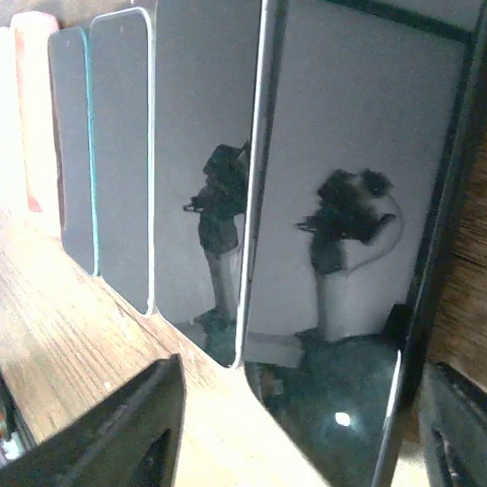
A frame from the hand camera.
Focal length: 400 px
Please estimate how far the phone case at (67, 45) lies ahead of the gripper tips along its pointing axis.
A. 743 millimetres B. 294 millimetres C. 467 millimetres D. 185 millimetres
D
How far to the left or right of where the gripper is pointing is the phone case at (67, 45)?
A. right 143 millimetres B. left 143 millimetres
B
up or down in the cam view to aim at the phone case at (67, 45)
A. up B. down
A
